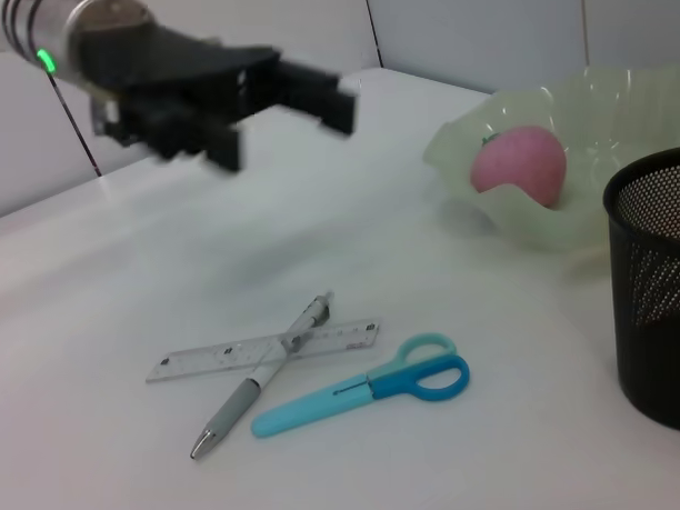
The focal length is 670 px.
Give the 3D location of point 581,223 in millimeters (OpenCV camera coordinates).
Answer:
(143, -18, 399)

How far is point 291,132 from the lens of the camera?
0.784 metres

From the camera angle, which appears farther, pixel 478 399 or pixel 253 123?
pixel 253 123

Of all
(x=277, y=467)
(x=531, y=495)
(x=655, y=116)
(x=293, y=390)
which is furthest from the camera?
(x=655, y=116)

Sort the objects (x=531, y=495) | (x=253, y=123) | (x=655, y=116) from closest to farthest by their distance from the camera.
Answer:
1. (x=531, y=495)
2. (x=655, y=116)
3. (x=253, y=123)

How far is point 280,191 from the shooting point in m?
0.645

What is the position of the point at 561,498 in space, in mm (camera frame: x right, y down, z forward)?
(95, 104, 288)

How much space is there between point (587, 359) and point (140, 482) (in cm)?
24.5

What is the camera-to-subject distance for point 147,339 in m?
0.480

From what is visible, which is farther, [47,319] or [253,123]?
[253,123]

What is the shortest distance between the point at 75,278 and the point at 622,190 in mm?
466

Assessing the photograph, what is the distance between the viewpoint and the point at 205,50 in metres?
0.380

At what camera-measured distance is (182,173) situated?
0.754 m

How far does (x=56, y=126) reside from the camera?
0.786 meters

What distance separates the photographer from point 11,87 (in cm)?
75.0

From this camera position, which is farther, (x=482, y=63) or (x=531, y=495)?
(x=482, y=63)

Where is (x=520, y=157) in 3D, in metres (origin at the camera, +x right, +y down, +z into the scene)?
(0.123, -0.067, 0.459)

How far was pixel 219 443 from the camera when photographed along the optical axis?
0.371 meters

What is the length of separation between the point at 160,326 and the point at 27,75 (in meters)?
0.420

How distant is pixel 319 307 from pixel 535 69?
0.358 meters

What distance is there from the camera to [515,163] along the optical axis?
0.459m

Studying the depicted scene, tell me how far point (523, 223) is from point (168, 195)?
1.352 ft

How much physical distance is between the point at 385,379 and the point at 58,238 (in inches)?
17.64
